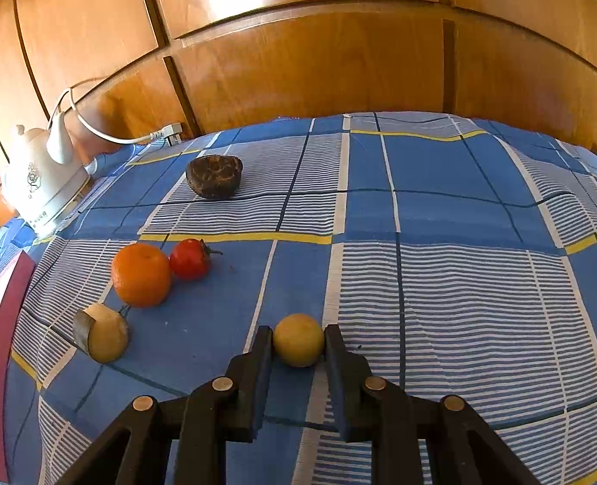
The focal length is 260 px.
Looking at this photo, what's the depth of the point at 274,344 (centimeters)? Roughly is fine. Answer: 11cm.
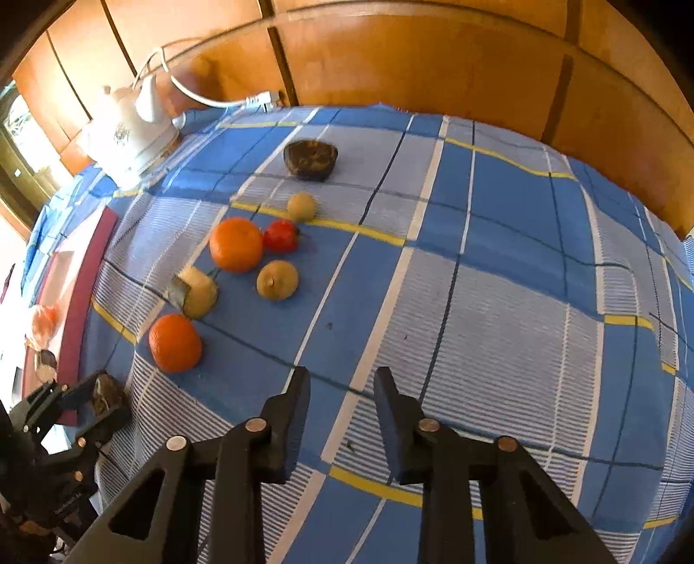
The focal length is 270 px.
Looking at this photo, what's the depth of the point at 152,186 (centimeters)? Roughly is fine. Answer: 27cm.
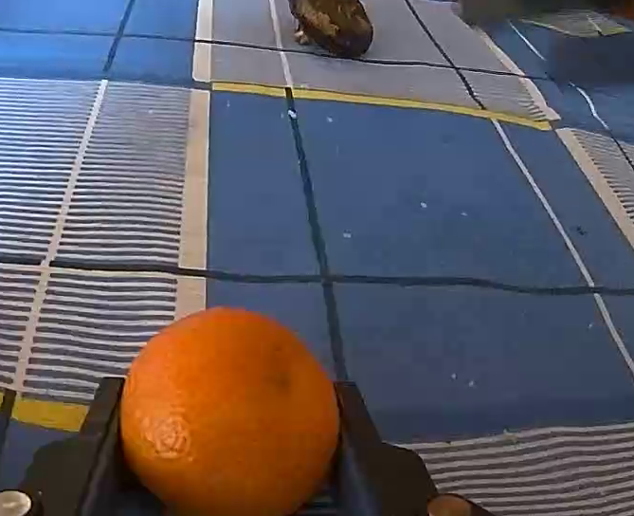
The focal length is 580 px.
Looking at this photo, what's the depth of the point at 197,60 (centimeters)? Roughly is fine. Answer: 25cm.
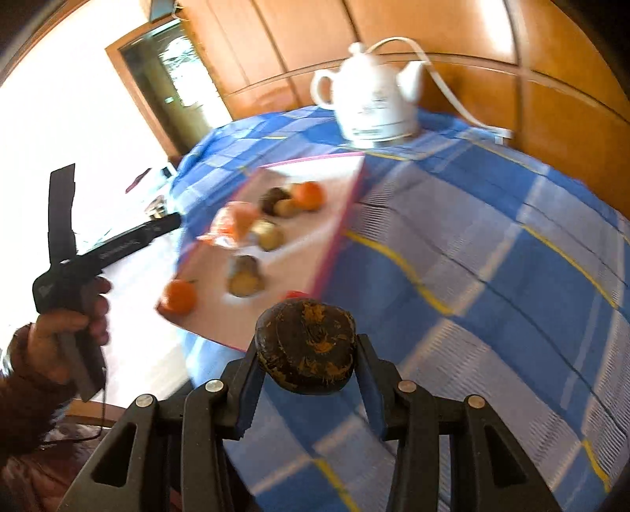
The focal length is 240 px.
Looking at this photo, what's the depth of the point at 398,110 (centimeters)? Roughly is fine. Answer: 31cm.
